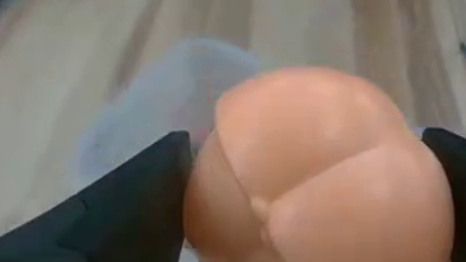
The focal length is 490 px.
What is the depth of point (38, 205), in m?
0.313
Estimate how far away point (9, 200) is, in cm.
31.4
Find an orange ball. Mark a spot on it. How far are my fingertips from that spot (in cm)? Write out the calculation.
Where the fingertips would meet: pixel (307, 148), depth ≈ 10.9 cm
Orange ball: pixel (321, 206), depth ≈ 7.9 cm
Forward = object depth − fingertip depth = 7.9 − 10.9 = -3.0 cm
Right of the fingertips ≈ -0.1 cm
Down from the fingertips ≈ 0.4 cm
Straight-line distance = √(forward² + right² + down²) = √((-3.0)² + (-0.1)² + 0.4²) = 3.0 cm
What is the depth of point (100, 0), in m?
0.458
